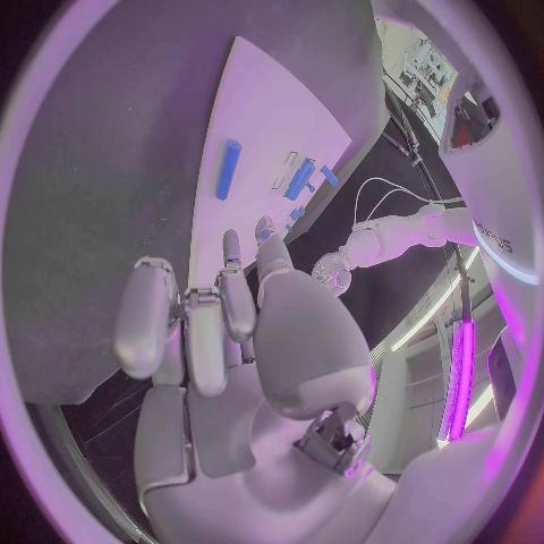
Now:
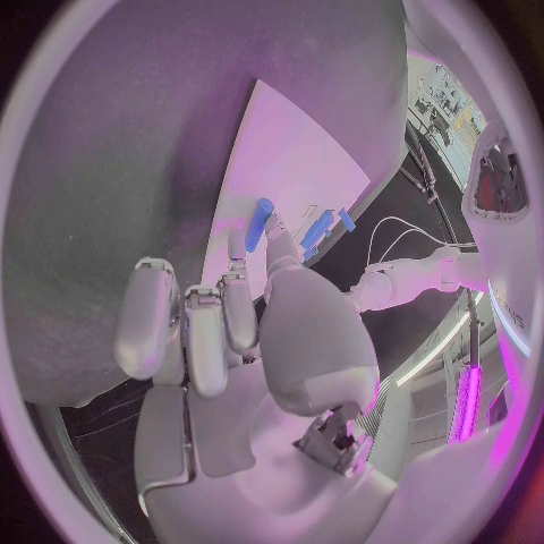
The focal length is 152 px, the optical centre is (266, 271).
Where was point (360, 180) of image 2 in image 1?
[341, 138]
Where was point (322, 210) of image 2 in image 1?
[303, 157]
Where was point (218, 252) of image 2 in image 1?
[207, 194]
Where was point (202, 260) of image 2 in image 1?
[192, 203]
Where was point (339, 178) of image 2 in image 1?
[318, 130]
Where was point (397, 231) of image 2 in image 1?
[382, 191]
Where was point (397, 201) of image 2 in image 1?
[381, 165]
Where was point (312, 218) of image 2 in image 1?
[294, 166]
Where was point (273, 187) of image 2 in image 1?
[255, 129]
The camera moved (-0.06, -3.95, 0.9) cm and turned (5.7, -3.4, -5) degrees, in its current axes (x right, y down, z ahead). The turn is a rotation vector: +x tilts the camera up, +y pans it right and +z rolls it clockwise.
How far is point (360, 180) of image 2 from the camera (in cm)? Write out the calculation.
In image 1: (341, 138)
Lens distortion: too large to triangulate
Depth: about 26.2 cm
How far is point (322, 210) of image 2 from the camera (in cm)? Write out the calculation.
In image 1: (303, 157)
Lens distortion: too large to triangulate
Depth: about 19.7 cm
